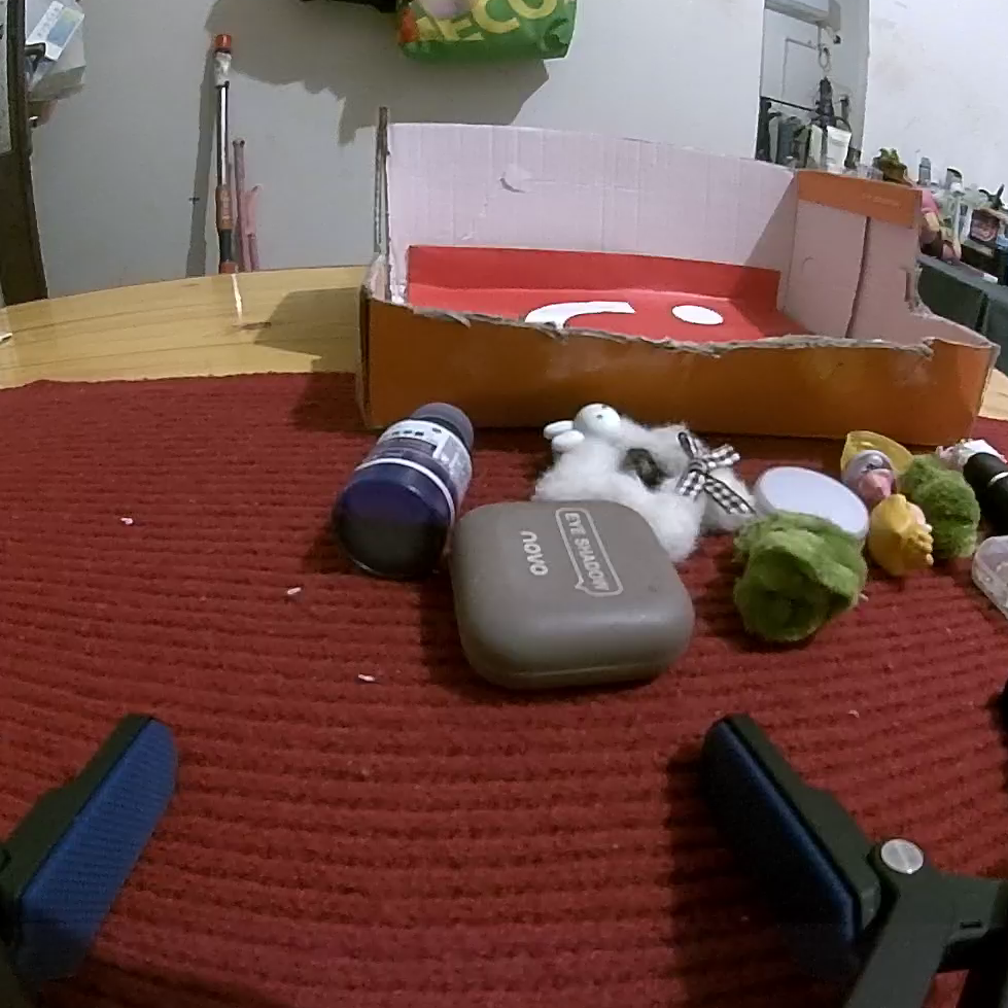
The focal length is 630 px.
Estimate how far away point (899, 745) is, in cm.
10.9
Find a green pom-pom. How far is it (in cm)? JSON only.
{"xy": [805, 568], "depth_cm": 12.4}
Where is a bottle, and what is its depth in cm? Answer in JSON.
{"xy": [398, 499], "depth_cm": 14.8}
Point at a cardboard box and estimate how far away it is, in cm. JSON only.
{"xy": [720, 234], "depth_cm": 36.3}
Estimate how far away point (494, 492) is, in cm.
19.0
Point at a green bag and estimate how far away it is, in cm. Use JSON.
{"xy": [485, 11], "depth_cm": 83.3}
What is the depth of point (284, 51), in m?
0.984
